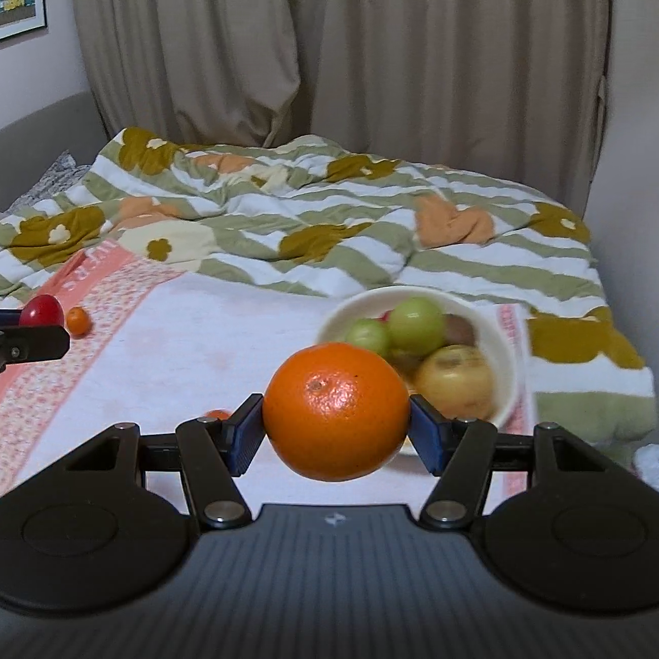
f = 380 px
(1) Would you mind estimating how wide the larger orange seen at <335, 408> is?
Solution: 4.9 centimeters
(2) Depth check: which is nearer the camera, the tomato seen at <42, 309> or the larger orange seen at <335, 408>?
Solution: the larger orange
